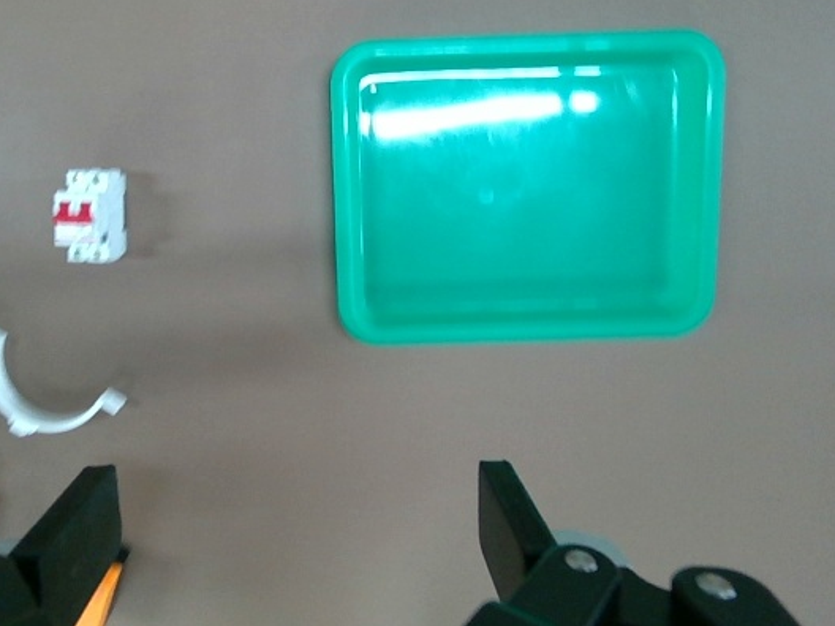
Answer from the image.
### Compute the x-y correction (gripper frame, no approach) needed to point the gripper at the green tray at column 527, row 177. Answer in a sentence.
Move the gripper 18.4 cm to the right and 8.0 cm up.

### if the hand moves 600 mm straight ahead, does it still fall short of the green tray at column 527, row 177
No

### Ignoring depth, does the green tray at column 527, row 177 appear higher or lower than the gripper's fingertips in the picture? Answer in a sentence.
In the picture, the green tray at column 527, row 177 appears higher than the gripper's fingertips.

